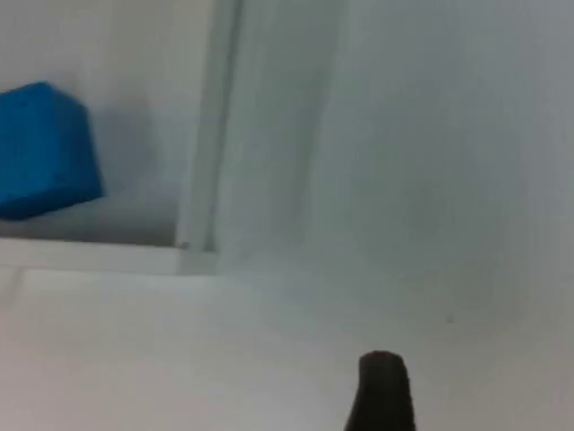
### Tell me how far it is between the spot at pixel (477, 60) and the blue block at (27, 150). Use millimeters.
239 mm.

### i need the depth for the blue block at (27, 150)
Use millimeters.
327 mm.

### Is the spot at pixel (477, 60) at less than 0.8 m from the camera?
Yes.

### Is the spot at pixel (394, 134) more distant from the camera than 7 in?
Yes.

